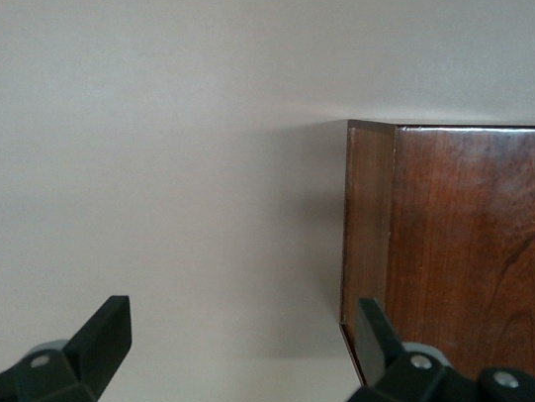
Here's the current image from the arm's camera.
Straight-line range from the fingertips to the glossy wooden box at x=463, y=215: 32.1 centimeters.
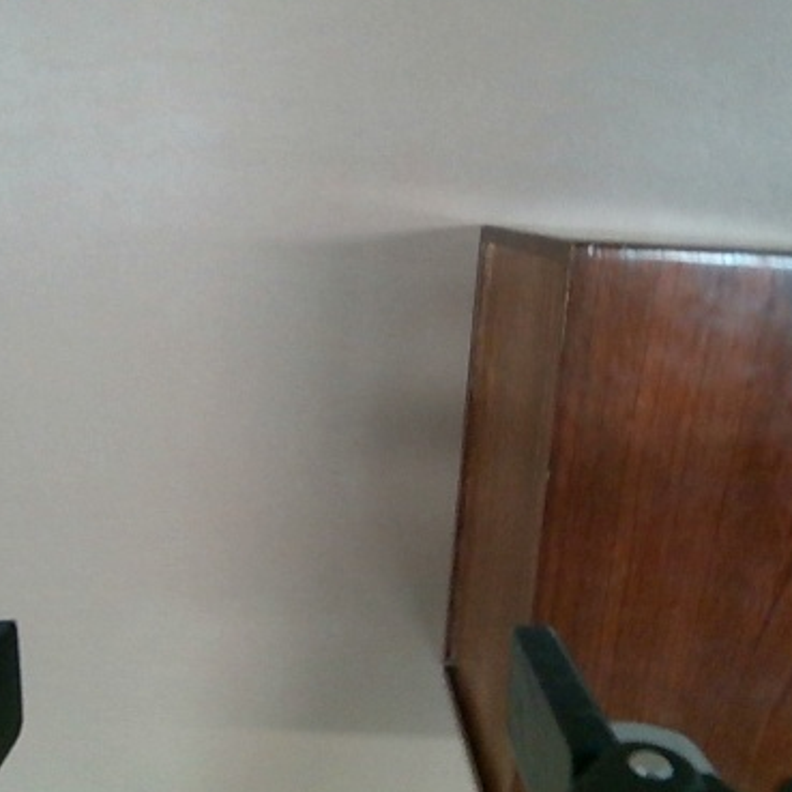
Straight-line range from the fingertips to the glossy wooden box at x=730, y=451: 32.0 centimeters.
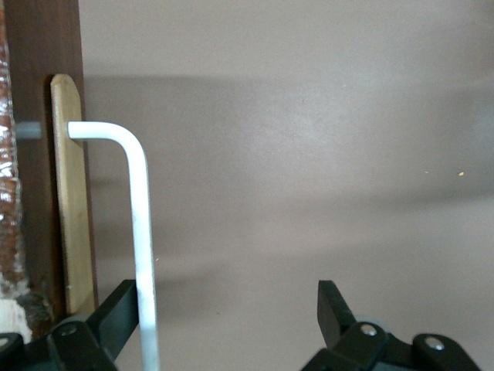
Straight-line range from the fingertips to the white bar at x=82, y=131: 11.4 centimeters.
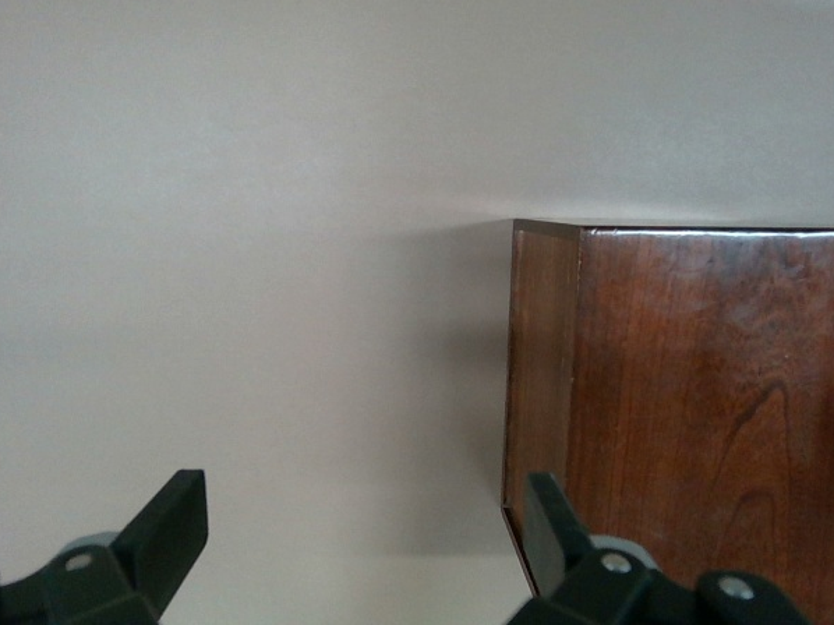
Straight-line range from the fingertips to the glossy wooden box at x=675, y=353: 32.0 centimeters.
